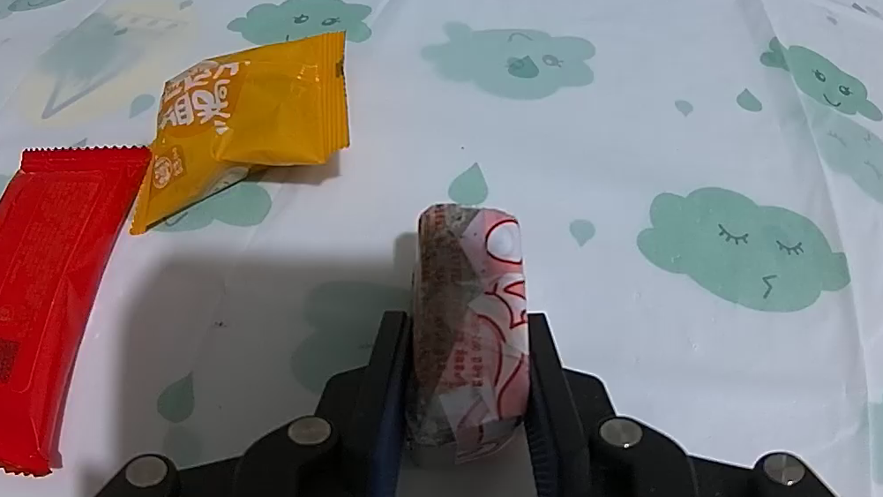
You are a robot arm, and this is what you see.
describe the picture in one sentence A black gripper holds a wrapped cylindrical item over a white cloth with green cartoon clouds, with other wrapped packets off to the left.
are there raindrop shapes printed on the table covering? Yes, there are green raindrop shapes on it.
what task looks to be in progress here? The gripper seems to be picking up or moving a wrapped snack-like item.
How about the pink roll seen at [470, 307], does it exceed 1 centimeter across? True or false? True.
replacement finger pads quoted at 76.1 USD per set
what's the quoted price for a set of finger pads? 76.1 USD
